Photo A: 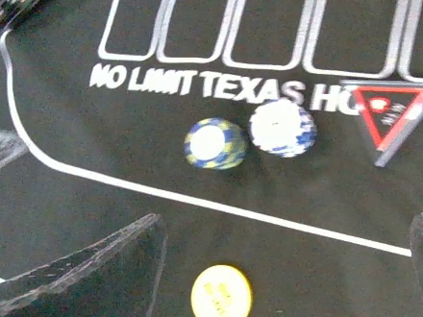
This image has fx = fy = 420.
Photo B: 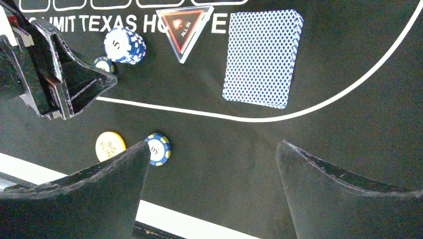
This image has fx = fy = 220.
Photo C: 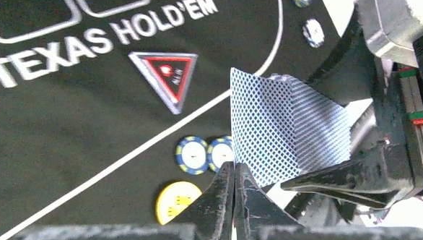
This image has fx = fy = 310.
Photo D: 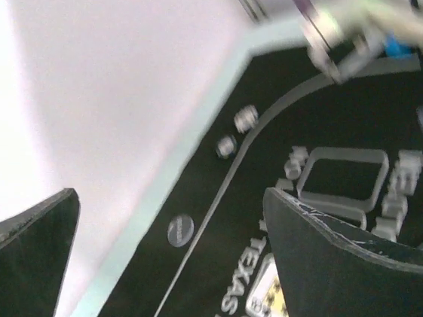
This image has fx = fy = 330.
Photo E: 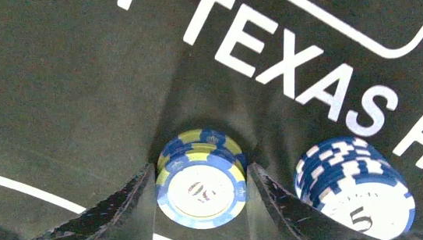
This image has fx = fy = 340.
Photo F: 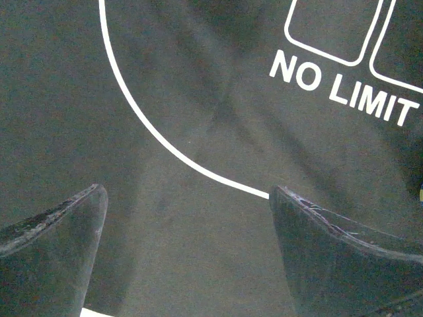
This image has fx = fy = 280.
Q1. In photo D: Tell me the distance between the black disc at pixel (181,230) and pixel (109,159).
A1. Roughly 198 millimetres.

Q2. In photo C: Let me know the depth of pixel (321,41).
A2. Roughly 498 millimetres.

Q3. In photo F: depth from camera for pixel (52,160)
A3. Roughly 204 millimetres.

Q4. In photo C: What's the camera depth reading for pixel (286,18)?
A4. Roughly 468 millimetres.

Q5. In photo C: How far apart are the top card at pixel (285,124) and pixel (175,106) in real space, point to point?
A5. Roughly 150 millimetres.

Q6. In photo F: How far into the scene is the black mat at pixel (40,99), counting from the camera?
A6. Roughly 201 millimetres.

